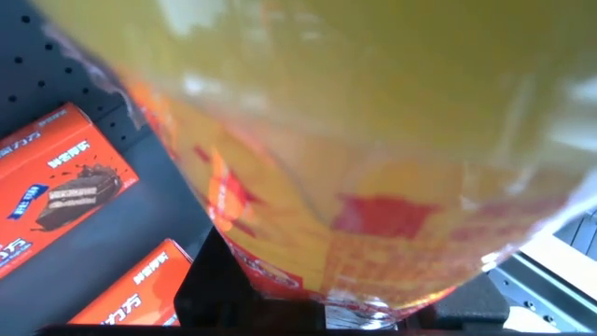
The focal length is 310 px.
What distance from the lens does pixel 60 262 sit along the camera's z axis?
0.289 meters

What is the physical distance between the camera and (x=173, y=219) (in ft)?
1.029

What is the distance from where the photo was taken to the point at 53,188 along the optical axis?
0.868ft

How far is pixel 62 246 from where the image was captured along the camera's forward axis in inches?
11.69

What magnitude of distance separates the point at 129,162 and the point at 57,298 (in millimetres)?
149

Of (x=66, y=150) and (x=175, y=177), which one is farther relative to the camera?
(x=175, y=177)

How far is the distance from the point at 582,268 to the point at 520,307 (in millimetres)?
91

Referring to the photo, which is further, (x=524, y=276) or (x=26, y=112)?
(x=524, y=276)

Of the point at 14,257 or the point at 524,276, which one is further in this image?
the point at 524,276

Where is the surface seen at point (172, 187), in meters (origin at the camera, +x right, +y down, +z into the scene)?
(-0.137, 0.017, 0.335)

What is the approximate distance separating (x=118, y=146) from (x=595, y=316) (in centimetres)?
59.8

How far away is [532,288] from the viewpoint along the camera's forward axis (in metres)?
0.389

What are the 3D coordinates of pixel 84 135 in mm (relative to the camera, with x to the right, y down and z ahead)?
(-181, -31, 258)

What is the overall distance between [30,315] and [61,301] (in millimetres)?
24

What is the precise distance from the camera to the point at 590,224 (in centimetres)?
40.6

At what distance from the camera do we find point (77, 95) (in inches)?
11.40

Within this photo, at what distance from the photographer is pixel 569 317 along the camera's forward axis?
0.372 meters

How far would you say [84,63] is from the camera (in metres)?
0.283

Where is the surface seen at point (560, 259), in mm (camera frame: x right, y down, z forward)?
(337, 113, 385)

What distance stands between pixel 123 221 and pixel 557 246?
0.527m

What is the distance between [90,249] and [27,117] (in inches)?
5.21
